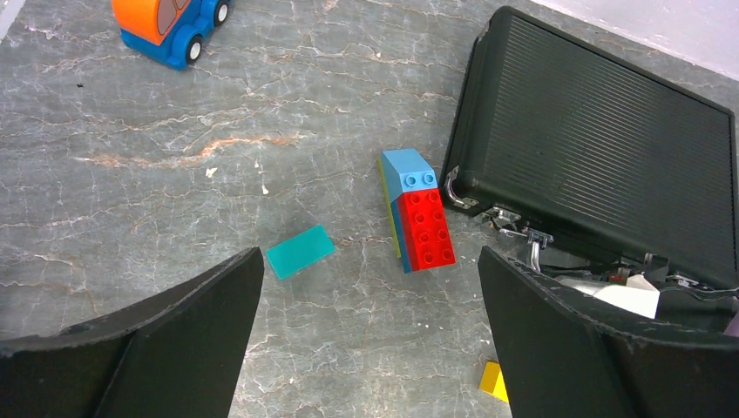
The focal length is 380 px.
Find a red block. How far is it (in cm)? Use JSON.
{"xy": [419, 204], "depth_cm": 30.8}
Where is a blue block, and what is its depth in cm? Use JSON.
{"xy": [308, 246], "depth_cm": 30.1}
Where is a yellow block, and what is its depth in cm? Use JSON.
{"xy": [491, 382], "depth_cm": 32.1}
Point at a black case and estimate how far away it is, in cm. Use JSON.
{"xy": [591, 148], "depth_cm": 34.7}
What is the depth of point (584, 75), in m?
0.369
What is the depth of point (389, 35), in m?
0.402
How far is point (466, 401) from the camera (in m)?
0.325
